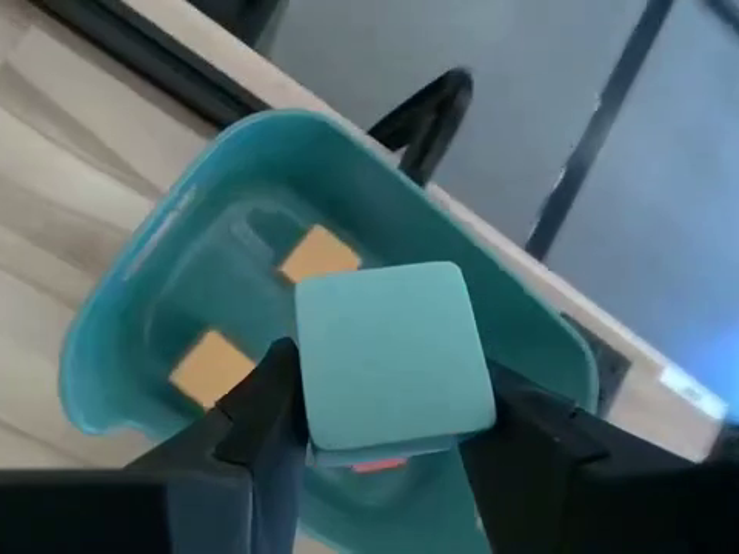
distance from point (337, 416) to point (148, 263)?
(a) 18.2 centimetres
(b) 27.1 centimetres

(a) 18.2 centimetres

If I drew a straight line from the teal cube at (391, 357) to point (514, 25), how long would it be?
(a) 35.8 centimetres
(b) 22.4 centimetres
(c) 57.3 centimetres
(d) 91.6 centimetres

(d) 91.6 centimetres

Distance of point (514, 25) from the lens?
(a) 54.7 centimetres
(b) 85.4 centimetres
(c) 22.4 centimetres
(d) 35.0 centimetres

(b) 85.4 centimetres

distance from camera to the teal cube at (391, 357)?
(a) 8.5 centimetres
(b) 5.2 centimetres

(a) 8.5 centimetres

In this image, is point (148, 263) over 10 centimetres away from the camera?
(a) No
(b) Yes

(b) Yes

